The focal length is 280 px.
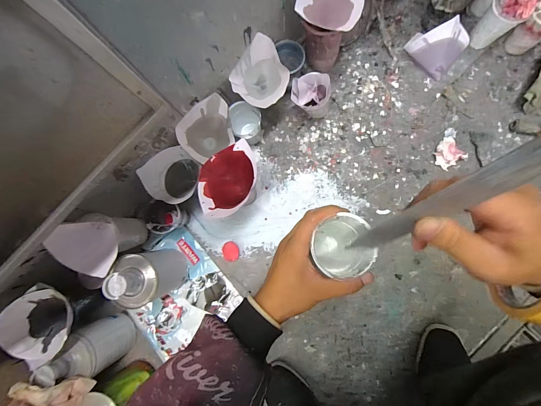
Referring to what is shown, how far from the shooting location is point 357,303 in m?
0.61

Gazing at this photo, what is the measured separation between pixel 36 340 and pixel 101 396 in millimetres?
151

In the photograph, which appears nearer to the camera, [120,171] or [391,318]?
[120,171]

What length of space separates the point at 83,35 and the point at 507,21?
68.9 cm

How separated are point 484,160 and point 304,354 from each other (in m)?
0.58

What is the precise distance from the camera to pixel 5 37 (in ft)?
0.60

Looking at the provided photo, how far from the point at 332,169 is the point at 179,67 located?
14.91 inches

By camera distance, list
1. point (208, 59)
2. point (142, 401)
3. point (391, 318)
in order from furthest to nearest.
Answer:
1. point (391, 318)
2. point (208, 59)
3. point (142, 401)

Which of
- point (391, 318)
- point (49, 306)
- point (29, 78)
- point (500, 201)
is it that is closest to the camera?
point (500, 201)

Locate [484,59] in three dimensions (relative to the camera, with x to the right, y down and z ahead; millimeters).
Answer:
(483, -325, 627)

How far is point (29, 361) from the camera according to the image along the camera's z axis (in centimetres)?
45.9

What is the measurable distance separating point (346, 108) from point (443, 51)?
8.75 inches

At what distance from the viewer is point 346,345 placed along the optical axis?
60.1 cm

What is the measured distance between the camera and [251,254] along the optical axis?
0.64m

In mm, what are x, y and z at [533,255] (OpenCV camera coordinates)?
(175, 35, 184)

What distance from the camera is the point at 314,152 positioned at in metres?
0.65

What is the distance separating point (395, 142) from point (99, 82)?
579 mm

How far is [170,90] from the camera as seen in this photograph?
1.513 ft

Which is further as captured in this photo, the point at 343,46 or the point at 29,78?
the point at 343,46

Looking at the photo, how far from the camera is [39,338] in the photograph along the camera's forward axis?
48.8cm

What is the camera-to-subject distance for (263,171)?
0.66m

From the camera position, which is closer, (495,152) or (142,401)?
(142,401)

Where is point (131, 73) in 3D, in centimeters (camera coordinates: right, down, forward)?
(-13.0, -12.1, 25.9)
